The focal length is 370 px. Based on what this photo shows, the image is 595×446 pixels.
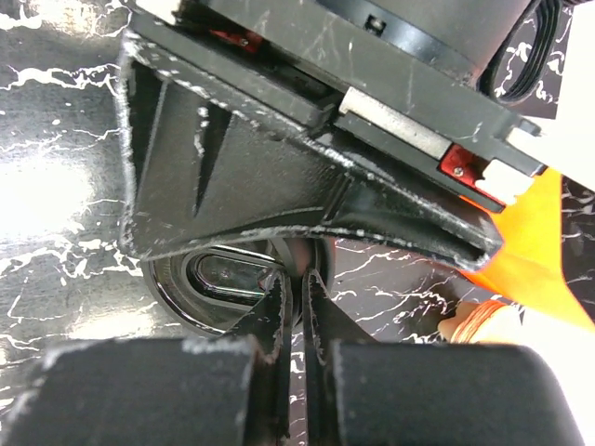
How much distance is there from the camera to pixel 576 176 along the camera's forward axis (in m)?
0.079

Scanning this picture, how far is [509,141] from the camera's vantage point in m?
0.074

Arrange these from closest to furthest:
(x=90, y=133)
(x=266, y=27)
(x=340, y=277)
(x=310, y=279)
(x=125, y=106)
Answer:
(x=266, y=27), (x=125, y=106), (x=310, y=279), (x=90, y=133), (x=340, y=277)

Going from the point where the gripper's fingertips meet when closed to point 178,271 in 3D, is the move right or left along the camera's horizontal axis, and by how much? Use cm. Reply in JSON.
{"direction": "left", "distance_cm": 4.8}

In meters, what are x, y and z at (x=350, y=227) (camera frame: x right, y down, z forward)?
(0.013, 0.000, 0.095)

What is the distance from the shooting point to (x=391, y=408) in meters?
0.032

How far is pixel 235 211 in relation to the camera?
0.114 metres

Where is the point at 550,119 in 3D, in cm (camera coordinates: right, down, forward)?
(36.4, -15.7, 52.5)

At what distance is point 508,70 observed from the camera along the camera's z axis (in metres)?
0.458

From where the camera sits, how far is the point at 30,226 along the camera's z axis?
26.5 centimetres

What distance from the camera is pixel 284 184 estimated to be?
10.5 centimetres

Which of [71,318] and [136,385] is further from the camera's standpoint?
[71,318]

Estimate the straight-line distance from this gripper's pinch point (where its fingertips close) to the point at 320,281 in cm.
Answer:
2.5

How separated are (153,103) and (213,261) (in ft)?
0.215

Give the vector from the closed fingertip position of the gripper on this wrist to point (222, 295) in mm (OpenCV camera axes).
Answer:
(-31, 10, 3)

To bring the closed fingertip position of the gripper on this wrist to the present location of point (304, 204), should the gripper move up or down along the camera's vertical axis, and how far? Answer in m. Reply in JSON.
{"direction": "up", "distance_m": 0.026}

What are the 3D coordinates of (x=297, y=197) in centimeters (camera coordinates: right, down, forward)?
(-0.1, -0.8, 10.5)

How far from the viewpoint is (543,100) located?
0.507m

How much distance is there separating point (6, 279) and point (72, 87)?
0.488 ft

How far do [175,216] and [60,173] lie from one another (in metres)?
0.200

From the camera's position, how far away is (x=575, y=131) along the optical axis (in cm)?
51.3

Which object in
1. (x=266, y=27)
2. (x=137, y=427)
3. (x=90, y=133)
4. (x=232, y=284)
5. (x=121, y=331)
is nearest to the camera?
(x=137, y=427)

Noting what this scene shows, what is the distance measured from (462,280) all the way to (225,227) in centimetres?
48.0

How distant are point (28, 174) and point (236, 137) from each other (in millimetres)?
234

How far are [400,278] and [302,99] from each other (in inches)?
16.05

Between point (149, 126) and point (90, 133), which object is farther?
point (90, 133)
